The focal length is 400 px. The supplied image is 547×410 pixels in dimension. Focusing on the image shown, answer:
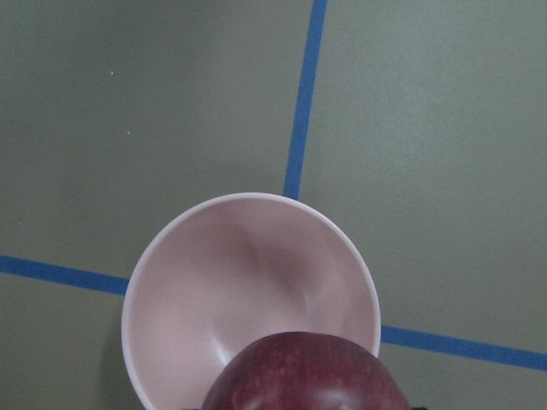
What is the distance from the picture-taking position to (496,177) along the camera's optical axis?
0.844 feet

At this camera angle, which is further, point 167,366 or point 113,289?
point 113,289

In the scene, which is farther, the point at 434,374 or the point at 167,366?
the point at 434,374

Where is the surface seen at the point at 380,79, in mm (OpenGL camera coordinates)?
(72, 85, -266)

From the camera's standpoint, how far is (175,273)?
0.698 ft

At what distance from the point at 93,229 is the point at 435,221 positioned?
21.2cm

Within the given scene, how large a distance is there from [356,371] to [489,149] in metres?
0.19

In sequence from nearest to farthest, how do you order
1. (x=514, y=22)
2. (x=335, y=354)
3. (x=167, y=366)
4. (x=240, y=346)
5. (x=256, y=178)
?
1. (x=335, y=354)
2. (x=167, y=366)
3. (x=240, y=346)
4. (x=256, y=178)
5. (x=514, y=22)

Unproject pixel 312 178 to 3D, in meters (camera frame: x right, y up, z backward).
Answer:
(0.025, 0.018, -0.253)

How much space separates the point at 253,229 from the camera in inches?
8.57

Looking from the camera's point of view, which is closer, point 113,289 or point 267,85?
point 113,289

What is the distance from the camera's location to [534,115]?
0.868 feet

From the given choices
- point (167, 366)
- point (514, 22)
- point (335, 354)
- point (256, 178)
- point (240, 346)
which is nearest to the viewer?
point (335, 354)

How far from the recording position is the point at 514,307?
0.793 feet

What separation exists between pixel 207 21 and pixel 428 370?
0.26 metres

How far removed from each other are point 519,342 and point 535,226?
0.07 meters

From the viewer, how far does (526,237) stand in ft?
0.82

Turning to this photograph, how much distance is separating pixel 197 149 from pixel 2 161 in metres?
0.12

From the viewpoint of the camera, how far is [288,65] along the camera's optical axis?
266 millimetres

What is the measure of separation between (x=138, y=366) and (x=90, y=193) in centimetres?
11.2

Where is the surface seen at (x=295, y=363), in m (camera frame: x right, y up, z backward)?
(0.008, -0.055, -0.139)

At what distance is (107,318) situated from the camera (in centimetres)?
23.3

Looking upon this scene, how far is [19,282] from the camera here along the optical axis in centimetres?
23.5
